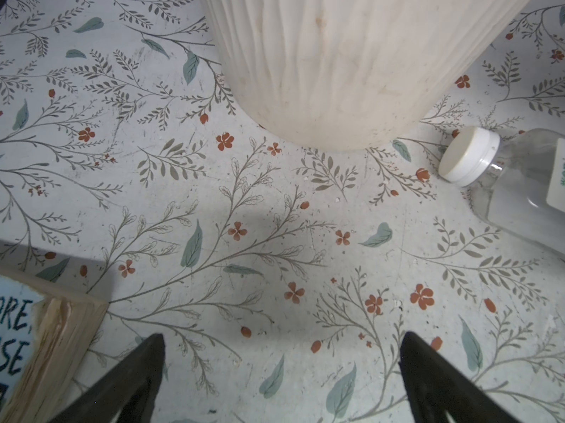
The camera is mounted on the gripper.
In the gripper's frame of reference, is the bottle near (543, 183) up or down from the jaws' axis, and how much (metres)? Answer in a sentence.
The TCP, moving up or down in gripper coordinates to center on the bottle near (543, 183), needs to go 0.033 m up.
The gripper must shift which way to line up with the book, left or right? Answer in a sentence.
The book is positioned to the gripper's left.
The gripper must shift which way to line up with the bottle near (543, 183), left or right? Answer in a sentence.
The side of the gripper that the bottle near (543, 183) is on is the right.
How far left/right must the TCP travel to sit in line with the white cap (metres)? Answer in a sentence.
The side offset from the fingertips to the white cap works out to 0.132 m right.
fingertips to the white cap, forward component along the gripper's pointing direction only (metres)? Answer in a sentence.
The remaining forward travel before the fingers are even with the white cap is 0.101 m.
